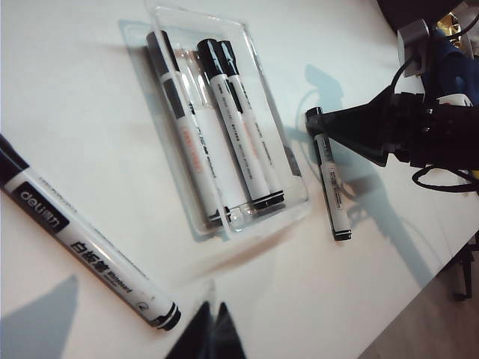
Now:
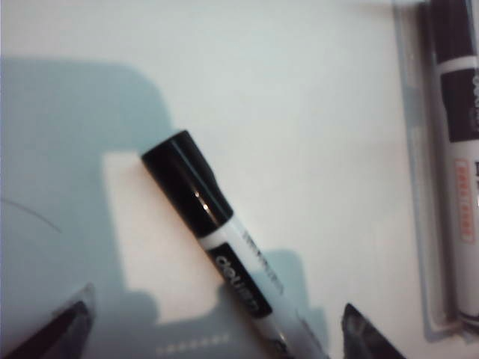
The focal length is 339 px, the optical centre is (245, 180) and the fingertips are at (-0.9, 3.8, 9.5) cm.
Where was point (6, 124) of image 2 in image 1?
out of view
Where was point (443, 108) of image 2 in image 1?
[168, 100]
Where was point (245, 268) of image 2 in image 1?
[44, 197]
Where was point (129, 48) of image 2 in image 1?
out of view
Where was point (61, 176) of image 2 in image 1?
out of view
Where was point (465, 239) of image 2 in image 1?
[197, 171]
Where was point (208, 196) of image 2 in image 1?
[6, 154]
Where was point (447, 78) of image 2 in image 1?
[164, 84]
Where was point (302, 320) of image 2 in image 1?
[95, 229]
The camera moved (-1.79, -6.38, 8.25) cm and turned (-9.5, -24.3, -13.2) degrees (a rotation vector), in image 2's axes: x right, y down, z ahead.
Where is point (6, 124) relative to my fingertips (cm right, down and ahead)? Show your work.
Same point in image 1: out of view, so can't triangulate
Depth ≈ 9.9 cm
Right of the camera = (x − centre x) × depth ÷ focal length = (6 − 245) × 9.9 ÷ 339 = -7.0 cm
Down from the camera = (y − centre y) × depth ÷ focal length = (124 − 180) × 9.9 ÷ 339 = -1.6 cm
Offset = (right, down, depth) − fingertips = (-7.0, -1.6, 9.9) − (-0.9, 3.8, 9.5) = (-6.1, -5.4, 0.4) cm
Is that point where the fingertips would close? no
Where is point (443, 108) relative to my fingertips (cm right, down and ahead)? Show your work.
Same point in image 1: (168, 100)
Lens distortion: small
Without the rotation = (168, 100) rotated by (9.5, 24.3, 13.2) degrees = (342, 37)
Shift in x = 342 − 443 = -101 px
Pixels from centre = 342 − 245 = 97 px
Depth = (focal length × move right − pixels from centre × move ahead) ÷ shift = (339 × (-1.79) − 97 × 8.25) ÷ (-101) = (-606.81 − 800.25) ÷ (-101) = -1407.06 ÷ (-101) = 13.9 cm
Right of the camera = (x − centre x) × depth ÷ focal length = (443 − 245) × 13.9 ÷ 339 = 8.1 cm
Down from the camera = (y − centre y) × depth ÷ focal length = (108 − 180) × 13.9 ÷ 339 = -3.0 cm
Offset = (right, down, depth) − fingertips = (8.1, -3.0, 13.9) − (-0.9, 3.8, 9.5) = (9.0, -6.8, 4.4) cm
Is that point where the fingertips would close? no
